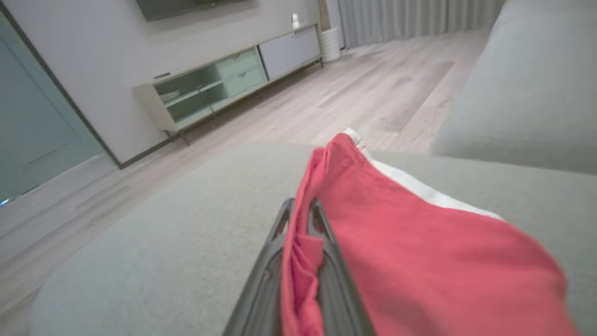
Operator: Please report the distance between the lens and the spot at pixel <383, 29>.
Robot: approximately 313.6 cm
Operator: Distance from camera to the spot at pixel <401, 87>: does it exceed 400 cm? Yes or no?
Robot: no
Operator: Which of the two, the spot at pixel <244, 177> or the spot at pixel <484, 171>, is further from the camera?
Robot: the spot at pixel <244, 177>
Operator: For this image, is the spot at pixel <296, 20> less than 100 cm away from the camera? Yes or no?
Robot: no
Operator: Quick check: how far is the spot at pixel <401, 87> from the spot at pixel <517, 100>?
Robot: approximately 136.7 cm
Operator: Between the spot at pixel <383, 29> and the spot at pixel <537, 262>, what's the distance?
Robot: approximately 388.1 cm
